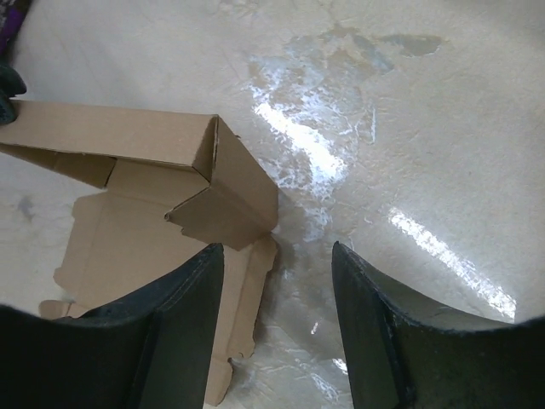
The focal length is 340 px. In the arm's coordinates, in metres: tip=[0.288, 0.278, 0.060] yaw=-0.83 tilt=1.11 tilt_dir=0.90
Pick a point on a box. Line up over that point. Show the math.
Box: at (182, 192)
Going straight down, the gripper lands at: (301, 256)
Gap right in the picture ≈ -0.078 m
Gap up in the picture ≈ 0.043 m
Picture right, in the arm's axes = (cos(yaw), sin(yaw)) = (cos(-0.83), sin(-0.83)) = (0.675, -0.738)
Picture up, in the arm's axes = (-sin(yaw), cos(yaw)) = (0.738, 0.675)
Move = gap right × picture right + gap up × picture up = -0.078 × (0.675, -0.738) + 0.043 × (0.738, 0.675) = (-0.021, 0.087) m
Target = tip + move = (0.288, 0.278) + (-0.021, 0.087) = (0.267, 0.365) m
Distance to move = √((-0.021)² + 0.087²) = 0.089 m
Lined up before the move (within 0.02 m)? 0.089 ≥ 0.02, so no
